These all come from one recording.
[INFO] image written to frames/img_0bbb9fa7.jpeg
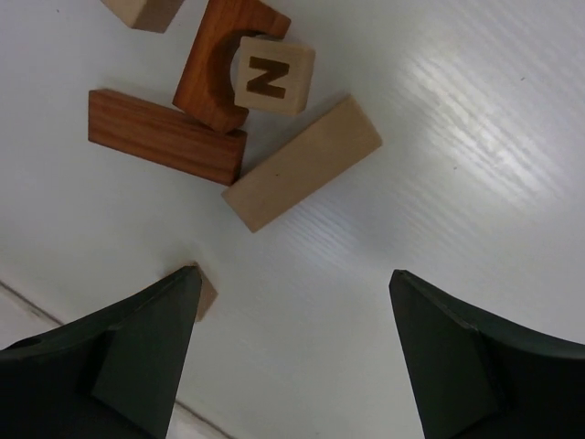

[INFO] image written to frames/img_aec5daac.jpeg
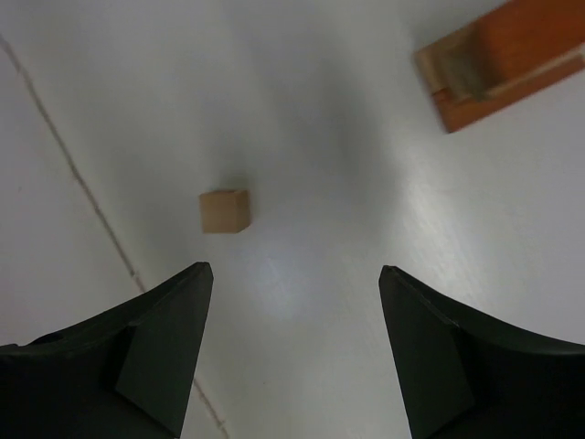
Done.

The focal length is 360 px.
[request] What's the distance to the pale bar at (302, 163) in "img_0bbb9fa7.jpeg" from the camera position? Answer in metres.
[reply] 0.187 m
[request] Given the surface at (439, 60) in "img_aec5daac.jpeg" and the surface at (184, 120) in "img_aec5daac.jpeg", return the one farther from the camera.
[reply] the surface at (184, 120) in "img_aec5daac.jpeg"
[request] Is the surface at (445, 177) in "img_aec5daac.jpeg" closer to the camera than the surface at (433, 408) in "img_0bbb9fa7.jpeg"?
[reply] no
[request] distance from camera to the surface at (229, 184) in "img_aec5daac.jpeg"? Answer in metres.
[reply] 0.297 m
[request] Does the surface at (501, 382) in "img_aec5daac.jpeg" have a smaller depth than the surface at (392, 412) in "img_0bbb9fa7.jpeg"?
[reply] yes
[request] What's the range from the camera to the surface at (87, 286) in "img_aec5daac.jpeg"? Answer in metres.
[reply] 0.334 m
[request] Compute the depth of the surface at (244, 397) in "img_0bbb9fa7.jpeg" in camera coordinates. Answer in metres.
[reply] 0.287 m
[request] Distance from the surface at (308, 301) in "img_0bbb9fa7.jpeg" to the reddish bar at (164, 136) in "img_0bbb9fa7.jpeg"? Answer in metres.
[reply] 0.134 m
